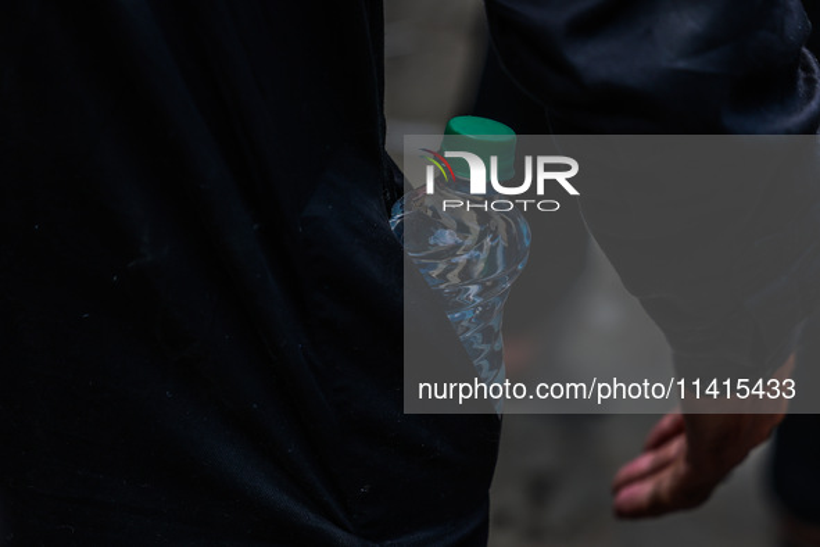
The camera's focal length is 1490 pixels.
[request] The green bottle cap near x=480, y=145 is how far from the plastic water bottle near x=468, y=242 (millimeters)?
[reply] 94
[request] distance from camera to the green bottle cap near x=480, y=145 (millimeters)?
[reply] 595
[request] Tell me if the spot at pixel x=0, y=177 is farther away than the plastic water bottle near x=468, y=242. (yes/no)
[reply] no
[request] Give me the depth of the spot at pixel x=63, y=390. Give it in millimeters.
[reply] 554
